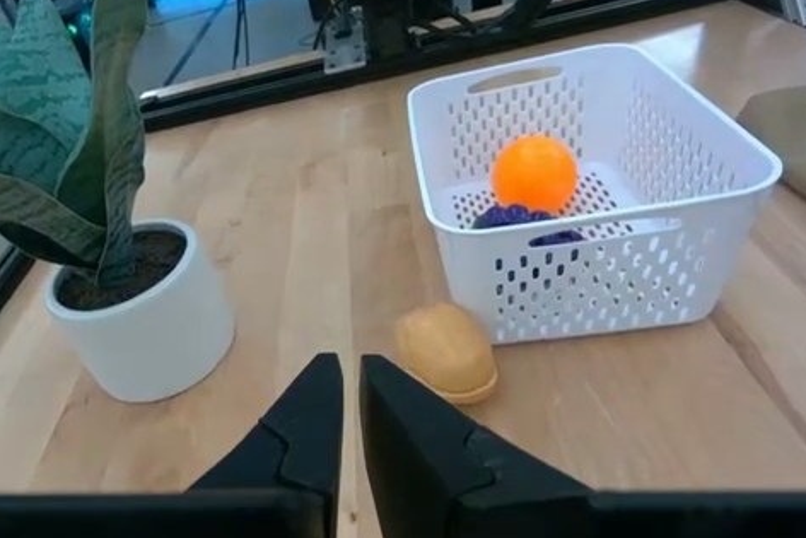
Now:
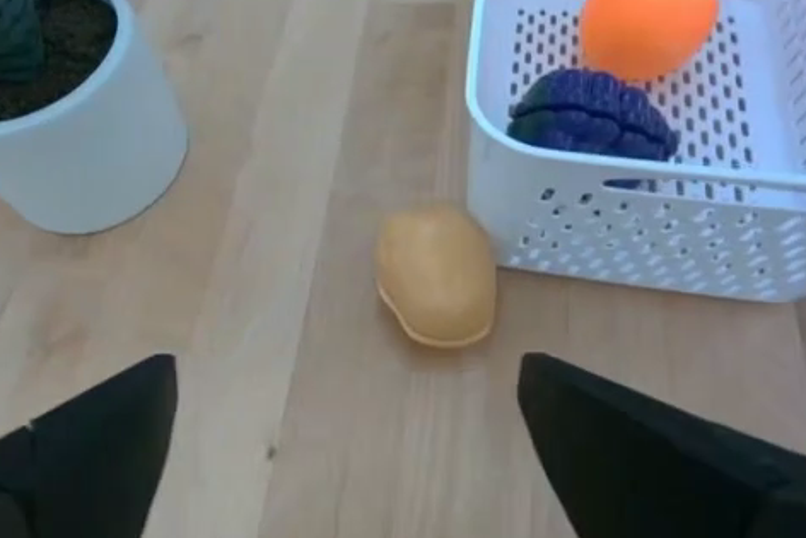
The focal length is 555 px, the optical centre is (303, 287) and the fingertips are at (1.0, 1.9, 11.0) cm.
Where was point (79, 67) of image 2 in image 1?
[161, 270]
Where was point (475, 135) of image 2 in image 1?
[439, 237]
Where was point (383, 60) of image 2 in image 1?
[366, 244]
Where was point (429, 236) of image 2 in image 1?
[431, 322]
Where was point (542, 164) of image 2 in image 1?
[485, 240]
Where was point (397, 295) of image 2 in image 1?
[420, 368]
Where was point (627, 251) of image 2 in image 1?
[571, 301]
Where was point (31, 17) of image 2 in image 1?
[131, 241]
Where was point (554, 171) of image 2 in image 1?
[495, 243]
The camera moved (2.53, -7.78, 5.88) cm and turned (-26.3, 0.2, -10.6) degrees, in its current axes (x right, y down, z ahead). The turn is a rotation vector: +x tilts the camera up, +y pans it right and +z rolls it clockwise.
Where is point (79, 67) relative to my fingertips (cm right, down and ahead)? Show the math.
In image 1: (161, 270)
Lens distortion: small
Corrected for the turn = (161, 270) rotated by (26.3, -0.2, 10.6) degrees = (171, -40)
Shift in y = -40 - 67 = -107 px
Pixels from centre = -40 - 287 = -327 px
Depth = (focal length · move down - pixels from centre · move ahead) / shift = (555 · (-7.78) - (-327) · 5.88) / (-107) = (-4317.9 - (-1922.76)) / (-107) = -2395.14 / (-107) = 22.4 cm
Right of the camera = (x - centre x) · depth / focal length = (79 - 303) · 22.4 / 555 = -9.0 cm
Down from the camera = (y - centre y) · depth / focal length = (67 - 287) · 22.4 / 555 = -8.9 cm
From the fingertips = (right, down, depth) - fingertips = (-9.0, -8.9, 22.4) - (1.0, 1.9, 11.0) = (-10.0, -10.8, 11.4) cm
Between the fingers? no
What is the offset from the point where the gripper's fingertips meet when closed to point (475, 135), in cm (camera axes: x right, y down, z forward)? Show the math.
In image 1: (439, 237)
Lens distortion: small
Corrected for the turn = (439, 237) rotated by (26.3, -0.2, 10.6) degrees = (492, -18)
Shift in y = -18 - 135 = -153 px
Pixels from centre = -18 - 287 = -305 px
Depth = (focal length · move down - pixels from centre · move ahead) / shift = (555 · (-7.78) - (-305) · 5.88) / (-153) = (-4317.9 - (-1793.4)) / (-153) = -2524.5 / (-153) = 16.5 cm
Right of the camera = (x - centre x) · depth / focal length = (475 - 303) · 16.5 / 555 = 5.1 cm
Down from the camera = (y - centre y) · depth / focal length = (135 - 287) · 16.5 / 555 = -4.5 cm
From the fingertips = (right, down, depth) - fingertips = (5.1, -4.5, 16.5) - (1.0, 1.9, 11.0) = (4.1, -6.4, 5.5) cm
Between the fingers? no
